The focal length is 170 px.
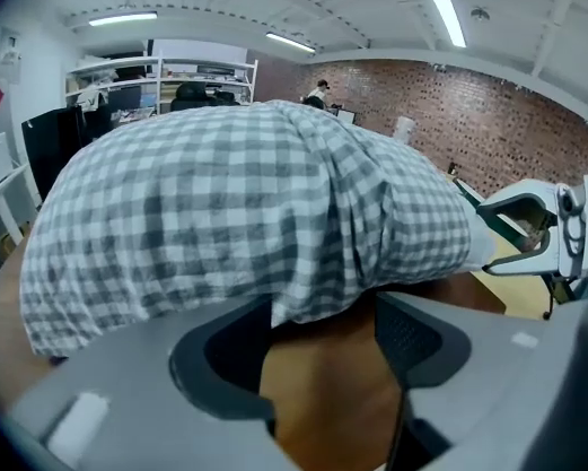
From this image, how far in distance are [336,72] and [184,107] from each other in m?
3.459

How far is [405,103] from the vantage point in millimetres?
1919

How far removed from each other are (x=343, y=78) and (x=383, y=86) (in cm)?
101.4

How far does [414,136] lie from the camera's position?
79.04 inches

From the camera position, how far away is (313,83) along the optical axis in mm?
3248

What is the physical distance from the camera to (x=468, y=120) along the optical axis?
4.210 feet

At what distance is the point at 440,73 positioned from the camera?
4.236 ft

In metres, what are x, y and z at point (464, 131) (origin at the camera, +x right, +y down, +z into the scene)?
(2.361, -1.410, 1.399)

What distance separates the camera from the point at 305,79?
3.394 m

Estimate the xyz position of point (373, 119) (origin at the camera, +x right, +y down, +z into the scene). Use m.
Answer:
(1.390, -2.115, 2.465)

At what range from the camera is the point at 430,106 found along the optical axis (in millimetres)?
1644

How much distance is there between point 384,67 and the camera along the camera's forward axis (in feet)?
6.299

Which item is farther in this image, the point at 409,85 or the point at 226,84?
the point at 226,84

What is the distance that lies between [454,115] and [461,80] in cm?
60.8

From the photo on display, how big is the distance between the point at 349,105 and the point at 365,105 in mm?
377

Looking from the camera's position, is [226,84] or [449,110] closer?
[449,110]

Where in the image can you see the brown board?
[331,403]

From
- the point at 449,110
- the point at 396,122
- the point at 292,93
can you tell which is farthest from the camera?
the point at 292,93
